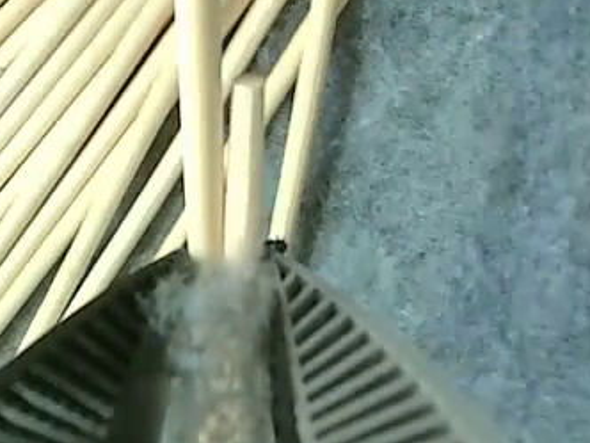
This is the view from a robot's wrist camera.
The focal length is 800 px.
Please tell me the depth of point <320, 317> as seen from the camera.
Approximately 5 inches.
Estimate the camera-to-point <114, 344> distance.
Approximately 4 inches.
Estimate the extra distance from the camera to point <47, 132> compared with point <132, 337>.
Approximately 3 inches.
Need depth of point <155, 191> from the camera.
Approximately 7 inches.
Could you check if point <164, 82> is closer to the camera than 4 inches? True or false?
False.
